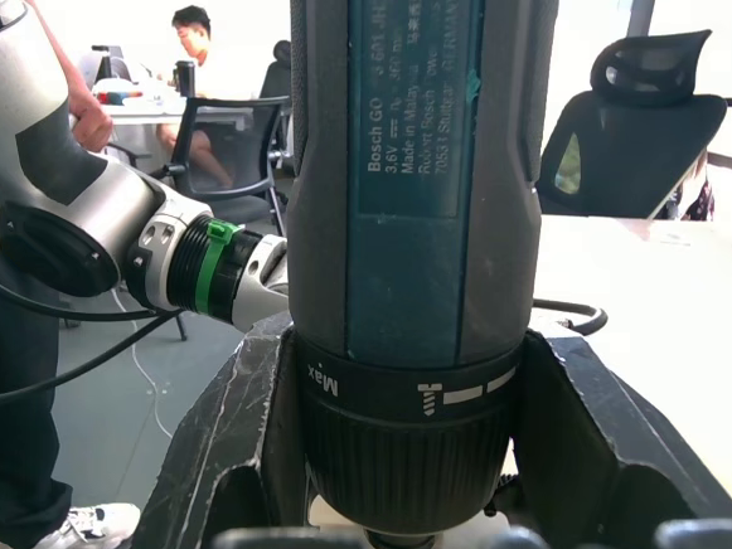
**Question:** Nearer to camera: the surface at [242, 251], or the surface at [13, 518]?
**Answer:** surface at [242, 251]

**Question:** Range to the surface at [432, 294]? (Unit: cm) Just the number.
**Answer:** 6.5

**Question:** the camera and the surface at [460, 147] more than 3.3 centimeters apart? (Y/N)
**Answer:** Y.

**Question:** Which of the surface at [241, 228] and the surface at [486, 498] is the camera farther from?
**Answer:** surface at [241, 228]

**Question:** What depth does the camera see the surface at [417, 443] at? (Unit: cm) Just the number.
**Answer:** 7.3

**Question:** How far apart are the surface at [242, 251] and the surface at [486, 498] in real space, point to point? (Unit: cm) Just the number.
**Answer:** 22.2

